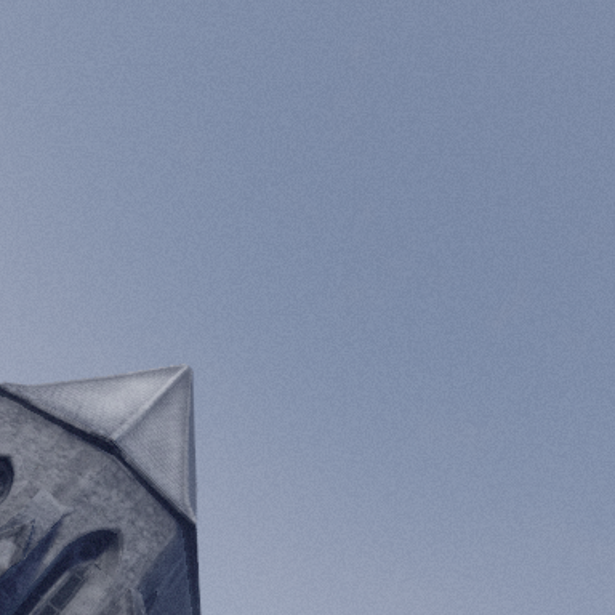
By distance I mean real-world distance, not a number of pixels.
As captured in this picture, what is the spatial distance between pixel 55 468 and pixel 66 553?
1.73 m

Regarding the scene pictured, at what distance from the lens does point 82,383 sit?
43.2 feet

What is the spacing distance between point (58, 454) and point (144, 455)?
1866 millimetres

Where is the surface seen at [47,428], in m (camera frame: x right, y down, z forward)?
(-5.44, 2.70, 11.10)

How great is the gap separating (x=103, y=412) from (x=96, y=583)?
12.3ft

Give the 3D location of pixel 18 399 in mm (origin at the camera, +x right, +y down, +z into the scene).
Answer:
(-6132, 2134, 11418)

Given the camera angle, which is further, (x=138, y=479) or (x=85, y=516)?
(x=138, y=479)

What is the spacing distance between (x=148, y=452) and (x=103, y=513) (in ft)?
6.22

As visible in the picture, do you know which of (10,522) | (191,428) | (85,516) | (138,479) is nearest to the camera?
(10,522)

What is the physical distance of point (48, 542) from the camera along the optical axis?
31.6 ft

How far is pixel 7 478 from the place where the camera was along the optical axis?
10497 mm

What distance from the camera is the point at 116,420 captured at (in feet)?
39.6

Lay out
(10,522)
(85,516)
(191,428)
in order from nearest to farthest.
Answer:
(10,522) → (85,516) → (191,428)

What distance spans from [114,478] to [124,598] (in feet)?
8.26

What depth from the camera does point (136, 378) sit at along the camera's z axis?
14.4m

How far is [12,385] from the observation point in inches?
463

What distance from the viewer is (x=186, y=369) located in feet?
53.2

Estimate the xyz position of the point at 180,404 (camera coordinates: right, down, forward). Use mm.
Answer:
(-3579, 2952, 14788)

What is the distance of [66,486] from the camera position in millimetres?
10290

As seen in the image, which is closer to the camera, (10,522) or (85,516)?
(10,522)

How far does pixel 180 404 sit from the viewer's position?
14788 mm

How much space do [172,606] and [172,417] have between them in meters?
5.34
